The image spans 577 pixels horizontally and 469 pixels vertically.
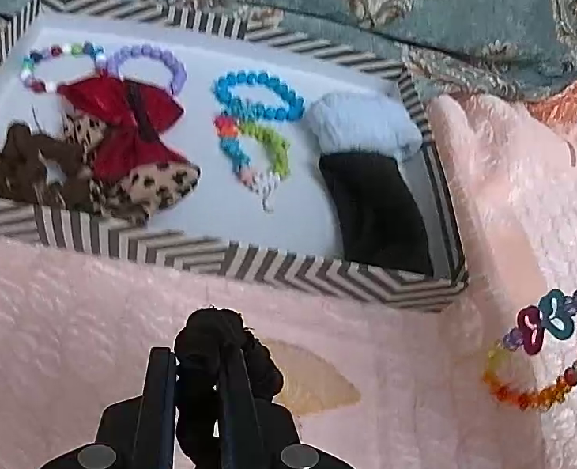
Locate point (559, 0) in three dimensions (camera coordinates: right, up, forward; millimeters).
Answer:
(346, 281, 483)

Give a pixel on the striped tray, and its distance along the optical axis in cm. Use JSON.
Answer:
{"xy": [199, 255], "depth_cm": 25.2}

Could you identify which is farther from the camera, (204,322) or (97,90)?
(97,90)

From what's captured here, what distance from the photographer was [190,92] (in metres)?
0.358

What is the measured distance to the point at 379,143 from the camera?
34.6 cm

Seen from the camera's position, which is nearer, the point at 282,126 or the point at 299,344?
the point at 299,344

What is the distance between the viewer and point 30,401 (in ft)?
0.631

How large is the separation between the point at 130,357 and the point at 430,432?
167 millimetres

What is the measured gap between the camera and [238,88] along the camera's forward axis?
37.8 centimetres

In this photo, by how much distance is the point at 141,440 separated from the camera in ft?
0.249

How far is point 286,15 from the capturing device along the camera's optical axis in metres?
0.433

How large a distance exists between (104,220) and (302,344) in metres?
0.124

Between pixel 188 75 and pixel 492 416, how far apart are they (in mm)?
327

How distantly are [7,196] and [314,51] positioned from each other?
0.279 meters

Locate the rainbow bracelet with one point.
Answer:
(543, 357)

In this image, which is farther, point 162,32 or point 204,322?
point 162,32

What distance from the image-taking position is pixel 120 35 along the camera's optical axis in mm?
374

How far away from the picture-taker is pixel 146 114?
0.298m

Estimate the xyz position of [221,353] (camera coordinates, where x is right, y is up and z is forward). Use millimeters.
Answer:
(-15, -27, 109)
